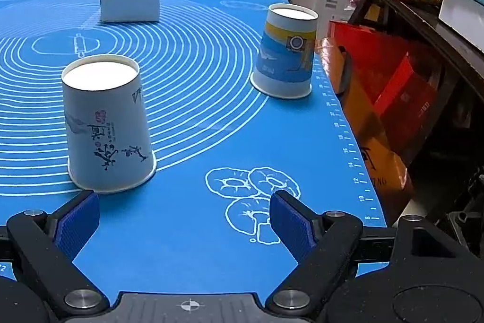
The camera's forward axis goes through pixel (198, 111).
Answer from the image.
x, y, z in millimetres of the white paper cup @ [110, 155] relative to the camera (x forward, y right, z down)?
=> (220, -51, 25)
